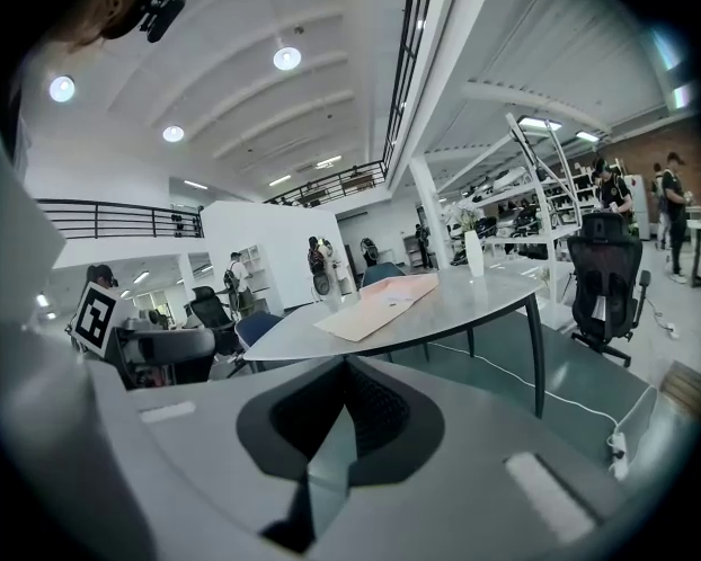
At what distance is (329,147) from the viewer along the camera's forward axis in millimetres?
6497

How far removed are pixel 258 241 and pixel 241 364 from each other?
317.9 cm

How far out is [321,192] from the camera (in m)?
5.228

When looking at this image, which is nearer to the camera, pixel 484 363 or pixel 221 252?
pixel 484 363

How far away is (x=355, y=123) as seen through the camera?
207.39 inches

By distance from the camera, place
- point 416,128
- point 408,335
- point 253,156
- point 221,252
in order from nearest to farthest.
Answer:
point 408,335, point 416,128, point 221,252, point 253,156

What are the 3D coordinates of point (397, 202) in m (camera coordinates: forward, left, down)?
(5.620, -1.676, -2.787)

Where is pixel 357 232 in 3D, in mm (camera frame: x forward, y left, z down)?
(5889, -263, -1701)

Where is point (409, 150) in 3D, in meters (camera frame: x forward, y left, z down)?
(2.453, -1.050, -2.280)

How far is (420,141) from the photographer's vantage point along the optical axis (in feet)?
6.720

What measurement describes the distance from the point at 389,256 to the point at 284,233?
3.647 m

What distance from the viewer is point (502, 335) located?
3.738 ft

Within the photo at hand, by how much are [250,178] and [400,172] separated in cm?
732.0

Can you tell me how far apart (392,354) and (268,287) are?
3533 mm

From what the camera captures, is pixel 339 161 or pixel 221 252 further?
pixel 339 161

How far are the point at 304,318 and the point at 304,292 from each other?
3470 mm

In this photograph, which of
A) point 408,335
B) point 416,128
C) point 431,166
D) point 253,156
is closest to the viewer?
point 408,335

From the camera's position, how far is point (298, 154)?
6.414 metres

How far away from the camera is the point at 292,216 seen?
3878 millimetres

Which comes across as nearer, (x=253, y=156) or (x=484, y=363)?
(x=484, y=363)

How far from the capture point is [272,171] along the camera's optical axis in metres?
6.948

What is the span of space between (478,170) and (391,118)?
8.883ft

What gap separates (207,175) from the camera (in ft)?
15.021
